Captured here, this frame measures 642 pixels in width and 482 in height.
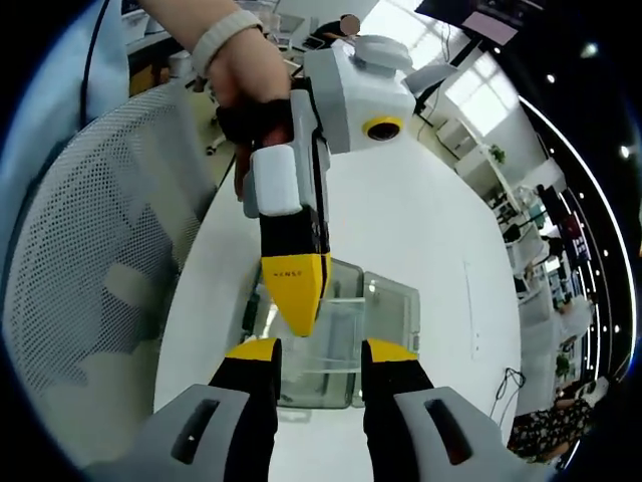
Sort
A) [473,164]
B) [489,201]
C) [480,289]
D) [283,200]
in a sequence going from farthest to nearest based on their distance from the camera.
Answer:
1. [489,201]
2. [473,164]
3. [480,289]
4. [283,200]

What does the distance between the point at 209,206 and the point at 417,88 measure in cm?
81.6

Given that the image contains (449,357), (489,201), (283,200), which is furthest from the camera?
(489,201)

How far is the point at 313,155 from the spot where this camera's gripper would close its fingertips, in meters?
0.127

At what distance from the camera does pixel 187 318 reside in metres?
0.177

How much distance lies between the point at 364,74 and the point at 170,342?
10.72 inches

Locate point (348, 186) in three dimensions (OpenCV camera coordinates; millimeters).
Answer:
(48, -106, 368)

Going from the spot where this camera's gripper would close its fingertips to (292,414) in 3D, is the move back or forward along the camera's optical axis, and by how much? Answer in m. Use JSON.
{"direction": "forward", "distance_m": 0.019}

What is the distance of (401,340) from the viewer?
0.256 meters

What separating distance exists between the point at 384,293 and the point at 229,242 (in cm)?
20.7

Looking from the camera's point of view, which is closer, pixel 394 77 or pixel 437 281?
pixel 394 77

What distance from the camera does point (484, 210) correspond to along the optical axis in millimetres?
799

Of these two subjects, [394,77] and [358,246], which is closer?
[394,77]

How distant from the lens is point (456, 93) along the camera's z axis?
116.47 inches

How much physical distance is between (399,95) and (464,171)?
3.864m

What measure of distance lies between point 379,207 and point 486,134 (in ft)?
17.698

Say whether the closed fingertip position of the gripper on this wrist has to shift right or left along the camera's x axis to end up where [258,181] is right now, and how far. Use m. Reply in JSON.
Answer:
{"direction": "left", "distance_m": 0.033}

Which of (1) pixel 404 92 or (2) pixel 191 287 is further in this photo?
(2) pixel 191 287

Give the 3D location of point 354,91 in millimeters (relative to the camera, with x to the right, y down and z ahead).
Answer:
(17, -81, 90)

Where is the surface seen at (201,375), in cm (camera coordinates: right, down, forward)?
(-12.1, 13.0, 15.9)

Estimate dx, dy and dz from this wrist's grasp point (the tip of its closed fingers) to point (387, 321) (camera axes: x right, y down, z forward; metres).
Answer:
(0.082, 0.038, 0.130)

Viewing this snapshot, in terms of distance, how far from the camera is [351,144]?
14.2 centimetres

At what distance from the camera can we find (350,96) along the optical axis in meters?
0.092

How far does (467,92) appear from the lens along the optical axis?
2.816 meters

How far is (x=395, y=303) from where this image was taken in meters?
0.273

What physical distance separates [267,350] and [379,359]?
0.053m

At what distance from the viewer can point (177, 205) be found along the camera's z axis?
211 mm
